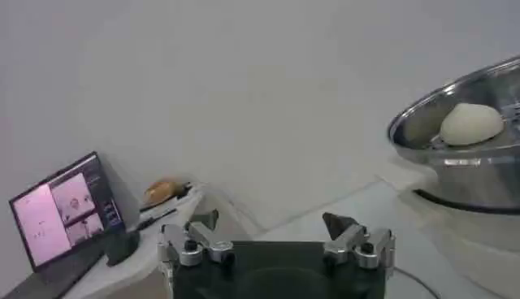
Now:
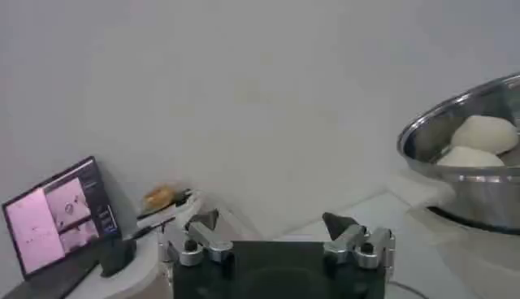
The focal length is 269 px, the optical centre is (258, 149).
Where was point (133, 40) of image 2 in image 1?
[132, 36]
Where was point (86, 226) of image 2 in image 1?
[91, 219]
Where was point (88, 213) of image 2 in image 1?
[92, 207]
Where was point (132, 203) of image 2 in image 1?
[134, 196]
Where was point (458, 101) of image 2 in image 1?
[446, 91]
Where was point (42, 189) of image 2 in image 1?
[47, 185]
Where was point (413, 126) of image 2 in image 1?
[403, 115]
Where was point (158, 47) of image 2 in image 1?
[156, 43]
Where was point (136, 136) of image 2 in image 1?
[137, 130]
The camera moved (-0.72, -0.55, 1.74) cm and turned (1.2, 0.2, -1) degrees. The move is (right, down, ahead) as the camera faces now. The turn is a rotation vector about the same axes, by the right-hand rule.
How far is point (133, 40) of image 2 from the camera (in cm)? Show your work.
In image 1: (132, 36)
Lens distortion: small
With the camera's turn undone = (132, 36) rotated by (-1.2, -0.2, 1) degrees = (134, 40)
Disparity in x = 134 - 133 = 1 px, too small to triangulate
Depth by eye ≈ 67.3 cm
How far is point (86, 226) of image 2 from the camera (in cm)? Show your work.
In image 1: (91, 219)
Lens distortion: small
With the camera's turn undone = (91, 219) rotated by (-1.2, -0.2, 1) degrees = (88, 222)
Disparity in y = 222 - 226 = -4 px, too small to triangulate
Depth by eye ≈ 74.9 cm
